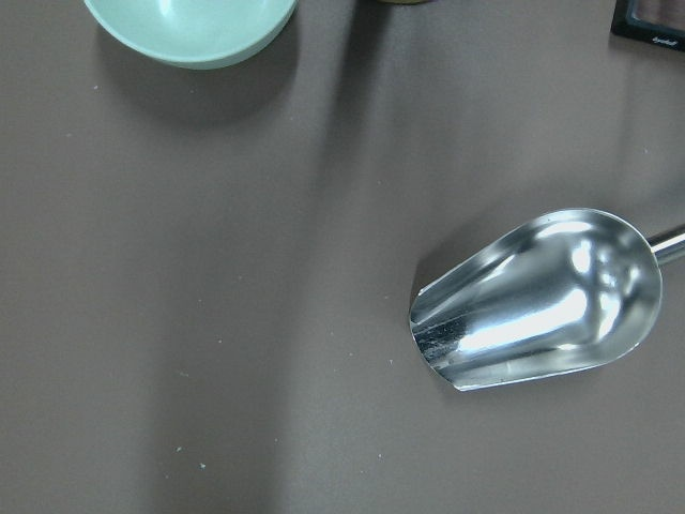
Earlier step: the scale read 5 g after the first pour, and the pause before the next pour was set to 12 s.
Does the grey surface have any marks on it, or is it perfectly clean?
It has small pale specks scattered across it.
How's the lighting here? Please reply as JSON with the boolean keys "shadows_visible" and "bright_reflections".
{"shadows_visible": true, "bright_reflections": true}
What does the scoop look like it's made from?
Shiny metal, possibly stainless steel
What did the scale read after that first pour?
The scale read 5 g after the first pour.
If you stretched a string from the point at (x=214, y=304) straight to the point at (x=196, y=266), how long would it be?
2.9 cm
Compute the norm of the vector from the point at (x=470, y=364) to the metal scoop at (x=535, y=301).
5.7 cm
